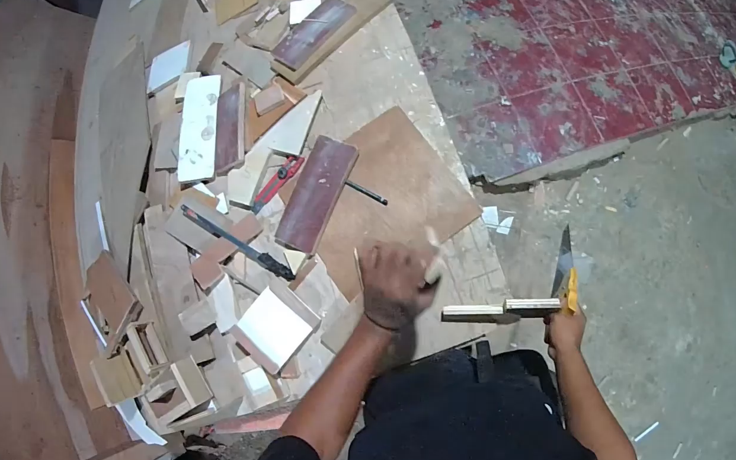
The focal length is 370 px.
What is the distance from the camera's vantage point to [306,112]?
2.568 ft

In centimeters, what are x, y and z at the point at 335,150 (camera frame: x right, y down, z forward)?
(-7.0, -16.2, 74.0)

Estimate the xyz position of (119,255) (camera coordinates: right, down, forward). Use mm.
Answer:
(-656, 42, 787)

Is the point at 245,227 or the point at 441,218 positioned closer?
the point at 441,218

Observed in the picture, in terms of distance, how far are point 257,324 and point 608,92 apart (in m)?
1.54

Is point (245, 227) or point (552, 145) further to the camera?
point (552, 145)

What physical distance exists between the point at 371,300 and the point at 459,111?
1103 mm

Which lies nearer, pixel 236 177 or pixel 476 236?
pixel 476 236

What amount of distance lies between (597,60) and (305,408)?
5.468ft

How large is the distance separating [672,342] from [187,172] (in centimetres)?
195.3

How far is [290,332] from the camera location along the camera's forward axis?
71.7cm

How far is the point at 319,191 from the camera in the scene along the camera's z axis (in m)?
0.74

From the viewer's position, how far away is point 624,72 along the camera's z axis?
122.3cm

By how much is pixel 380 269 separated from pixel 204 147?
0.60 m

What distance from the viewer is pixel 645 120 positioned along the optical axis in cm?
118.5

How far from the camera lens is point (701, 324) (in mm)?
1159

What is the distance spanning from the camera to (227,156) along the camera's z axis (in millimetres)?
780

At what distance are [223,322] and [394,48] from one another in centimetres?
72.0

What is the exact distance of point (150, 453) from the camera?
4.039 feet

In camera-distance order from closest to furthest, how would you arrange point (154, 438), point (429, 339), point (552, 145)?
point (429, 339)
point (154, 438)
point (552, 145)

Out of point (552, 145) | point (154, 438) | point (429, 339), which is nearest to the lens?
point (429, 339)

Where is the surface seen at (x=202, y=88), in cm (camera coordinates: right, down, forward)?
(-43.8, -36.2, 82.1)

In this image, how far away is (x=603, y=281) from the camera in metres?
1.27
